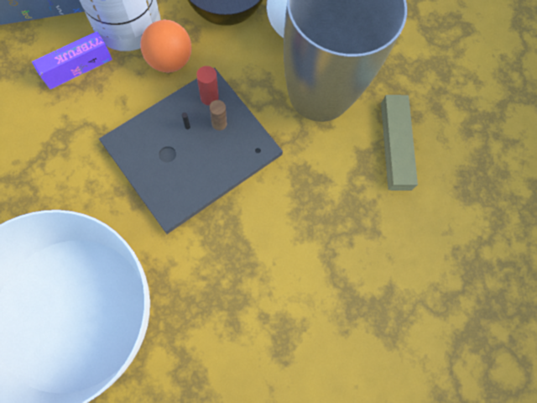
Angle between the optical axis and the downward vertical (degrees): 17°
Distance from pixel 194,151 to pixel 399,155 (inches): 6.3 inches
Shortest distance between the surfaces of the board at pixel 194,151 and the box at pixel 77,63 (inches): 2.3 inches
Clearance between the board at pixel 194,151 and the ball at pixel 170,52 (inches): 0.5 inches
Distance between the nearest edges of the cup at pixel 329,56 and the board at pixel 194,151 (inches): 1.2 inches
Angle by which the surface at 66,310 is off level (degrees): 0°
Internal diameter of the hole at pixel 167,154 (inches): 0.5 inches
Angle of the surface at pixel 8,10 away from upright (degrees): 0°
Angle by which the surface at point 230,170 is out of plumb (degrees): 90°
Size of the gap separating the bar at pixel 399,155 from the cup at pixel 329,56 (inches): 0.9 inches
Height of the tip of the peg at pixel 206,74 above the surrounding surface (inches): 1.3 inches
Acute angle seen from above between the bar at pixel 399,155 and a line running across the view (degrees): 90°
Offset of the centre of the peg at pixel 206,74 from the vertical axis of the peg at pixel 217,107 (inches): 1.0 inches
